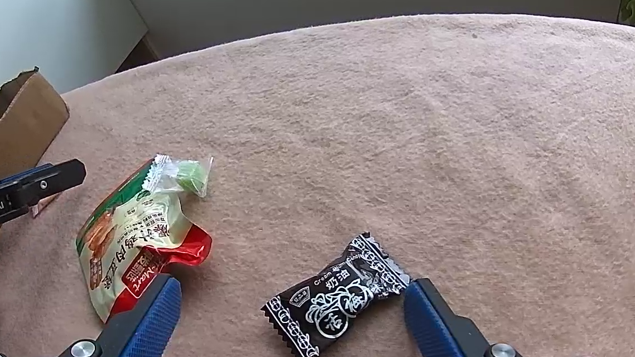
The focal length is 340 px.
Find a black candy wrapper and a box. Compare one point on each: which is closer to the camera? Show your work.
Black candy wrapper: pixel (336, 300), depth ≈ 11.4 cm
Box: pixel (15, 121), depth ≈ 23.3 cm
Depths: 11.4 < 23.3
Closer: black candy wrapper
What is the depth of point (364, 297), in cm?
11.3
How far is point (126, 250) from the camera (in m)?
0.147
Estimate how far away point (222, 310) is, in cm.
13.4
